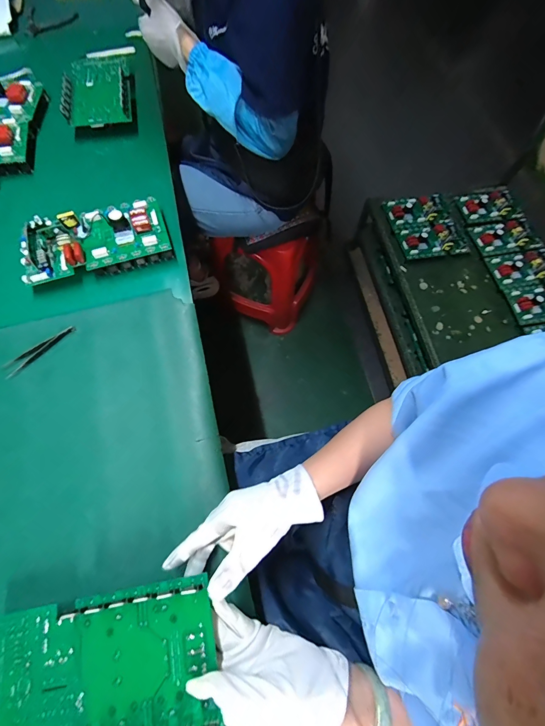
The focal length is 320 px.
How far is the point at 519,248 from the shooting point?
3.356 feet

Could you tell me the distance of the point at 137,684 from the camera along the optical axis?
11.61 inches

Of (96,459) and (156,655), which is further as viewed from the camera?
(96,459)

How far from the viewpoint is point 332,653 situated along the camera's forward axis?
12.63 inches

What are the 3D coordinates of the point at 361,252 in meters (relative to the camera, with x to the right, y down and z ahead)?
(0.358, -0.447, 1.279)

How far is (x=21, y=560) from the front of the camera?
364 millimetres

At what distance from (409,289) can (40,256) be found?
896 millimetres

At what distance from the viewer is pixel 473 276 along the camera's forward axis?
1.005m

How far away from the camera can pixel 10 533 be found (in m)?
0.375

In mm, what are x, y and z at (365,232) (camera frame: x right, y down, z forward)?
(330, -465, 1128)

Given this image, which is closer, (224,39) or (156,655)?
(156,655)

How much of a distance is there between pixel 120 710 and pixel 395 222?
1.198 m

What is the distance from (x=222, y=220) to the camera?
77.4 cm

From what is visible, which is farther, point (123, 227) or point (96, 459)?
point (123, 227)

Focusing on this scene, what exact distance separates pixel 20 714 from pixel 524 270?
137.9 centimetres

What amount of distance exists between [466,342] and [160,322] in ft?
2.823

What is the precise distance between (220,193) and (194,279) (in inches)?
14.26

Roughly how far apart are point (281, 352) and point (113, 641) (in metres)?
1.010

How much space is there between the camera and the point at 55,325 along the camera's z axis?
483 mm

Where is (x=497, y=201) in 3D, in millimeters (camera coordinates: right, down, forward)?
(779, -560, 1096)

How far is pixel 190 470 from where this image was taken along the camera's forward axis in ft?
1.344

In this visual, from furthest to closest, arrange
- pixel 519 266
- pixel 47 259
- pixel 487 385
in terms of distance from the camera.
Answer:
1. pixel 519 266
2. pixel 47 259
3. pixel 487 385

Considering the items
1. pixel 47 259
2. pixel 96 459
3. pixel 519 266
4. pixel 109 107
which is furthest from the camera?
pixel 519 266
